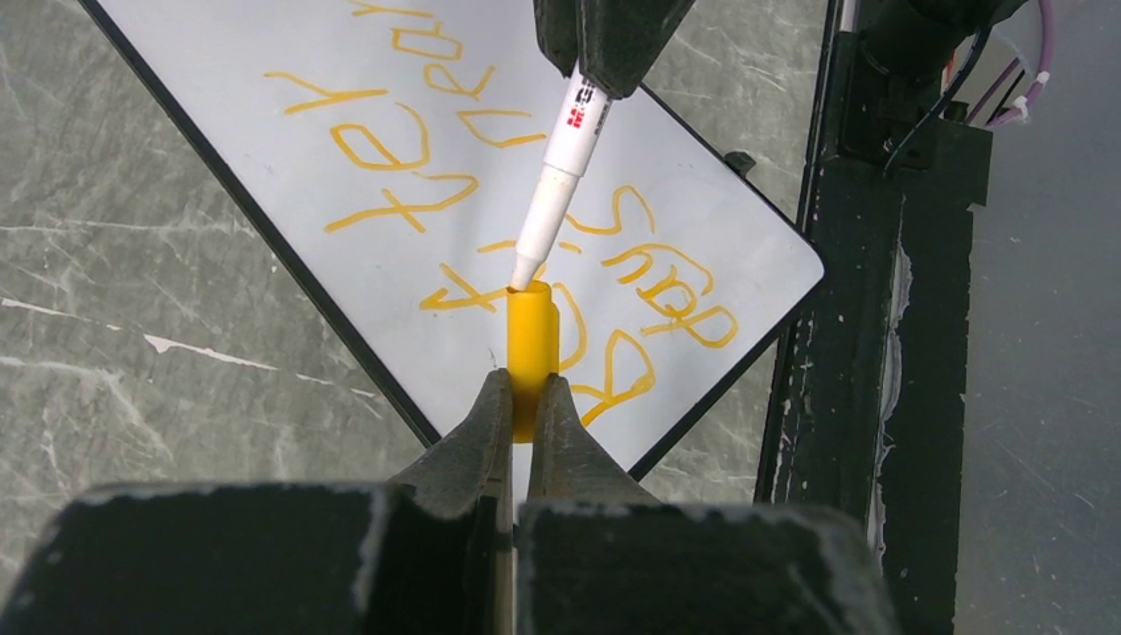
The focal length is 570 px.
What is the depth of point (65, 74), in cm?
45.9
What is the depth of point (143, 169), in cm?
43.5
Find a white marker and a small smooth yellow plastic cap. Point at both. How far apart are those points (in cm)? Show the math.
White marker: pixel (582, 118), depth ≈ 11.8 cm
Small smooth yellow plastic cap: pixel (530, 310), depth ≈ 13.7 cm
Gap in the image plane ≈ 4.1 cm
Depth gap = 13.7 - 11.8 = 1.9 cm
Distance = sqrt(gap in the image plane^2 + depth gap^2) = sqrt(4.1^2 + 1.9^2) = 4.5 cm
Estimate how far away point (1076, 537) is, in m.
0.35
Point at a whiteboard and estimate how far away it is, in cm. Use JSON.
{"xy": [372, 106], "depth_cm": 28.5}
